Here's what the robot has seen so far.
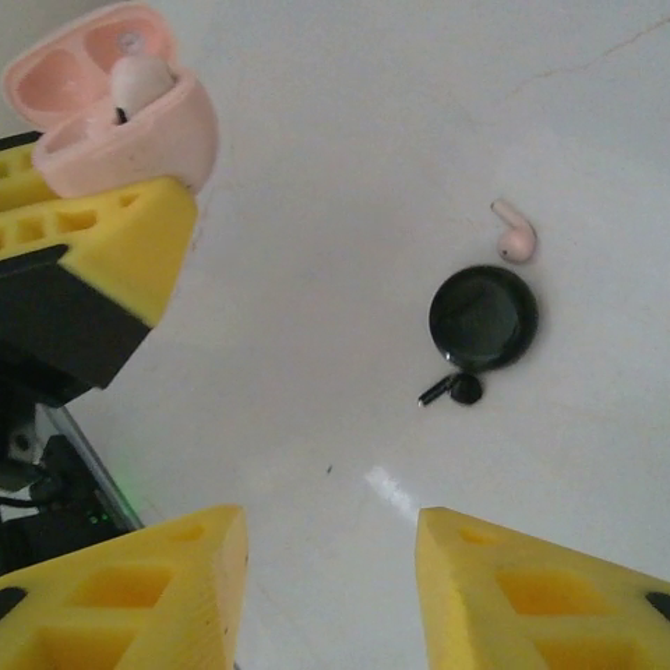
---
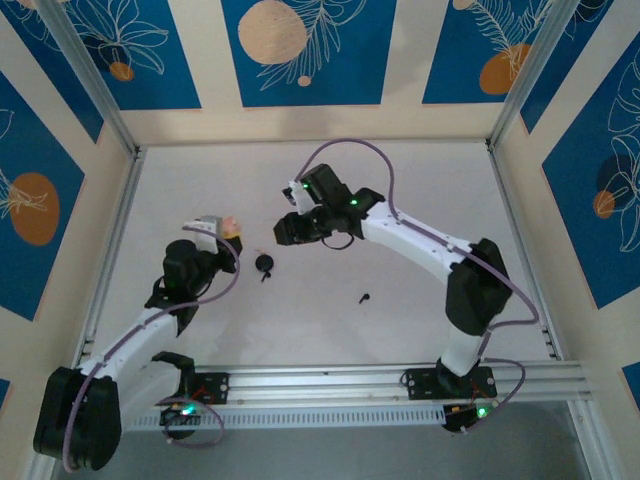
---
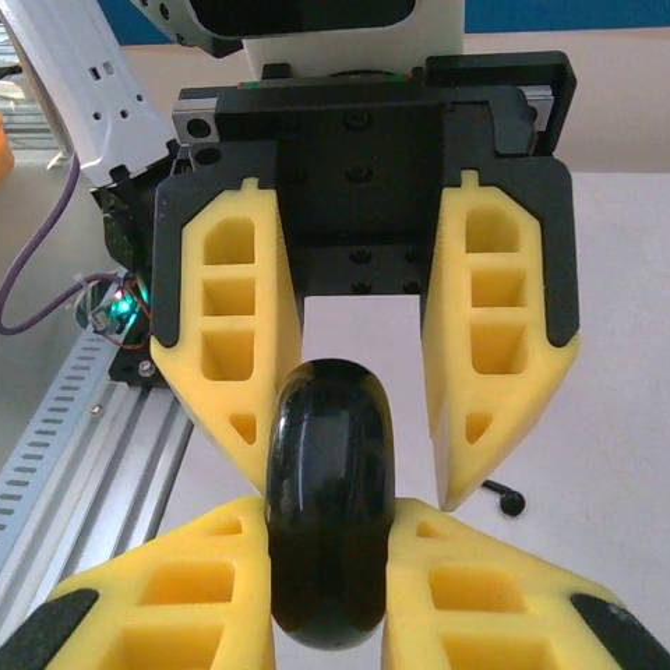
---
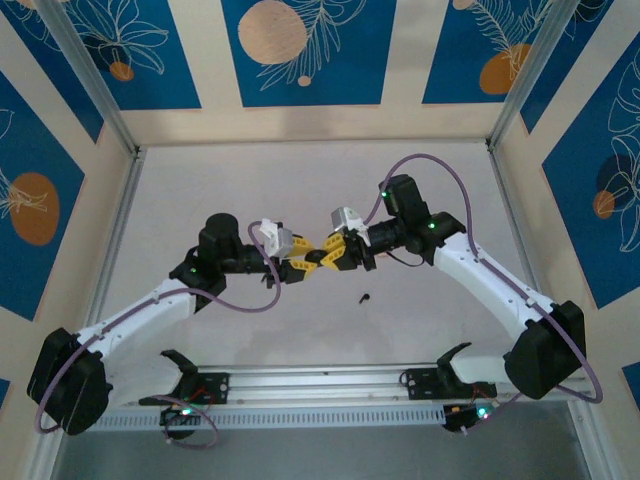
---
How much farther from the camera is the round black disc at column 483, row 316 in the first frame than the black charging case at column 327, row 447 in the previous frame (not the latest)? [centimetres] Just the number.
16.4
